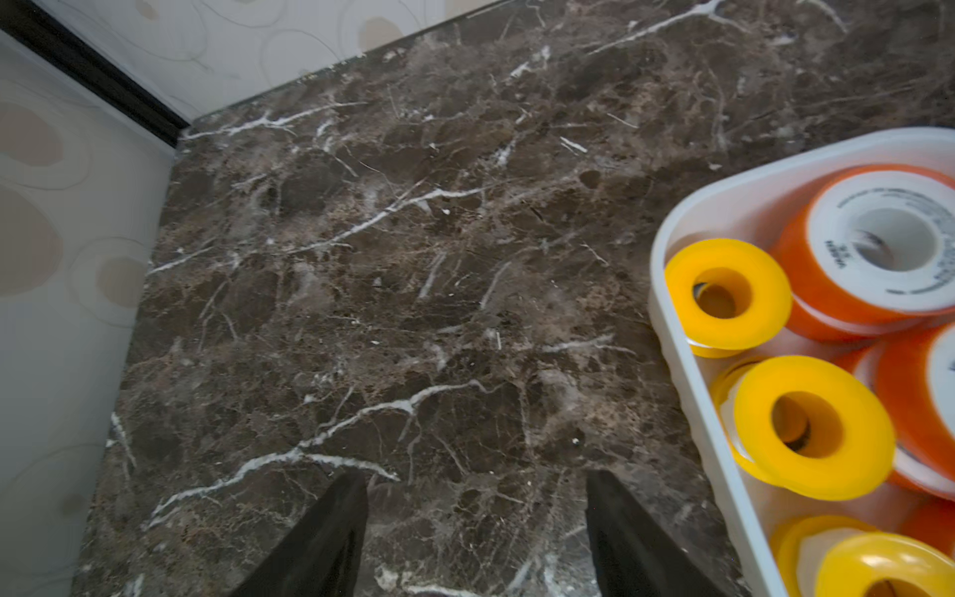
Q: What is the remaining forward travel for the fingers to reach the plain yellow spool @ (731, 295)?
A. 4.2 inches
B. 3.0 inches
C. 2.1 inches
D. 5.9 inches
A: A
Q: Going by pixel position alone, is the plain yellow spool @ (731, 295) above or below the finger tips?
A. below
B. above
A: B
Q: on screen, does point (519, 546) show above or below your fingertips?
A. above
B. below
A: B
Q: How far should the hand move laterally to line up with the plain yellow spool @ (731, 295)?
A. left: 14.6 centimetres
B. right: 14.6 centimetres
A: B
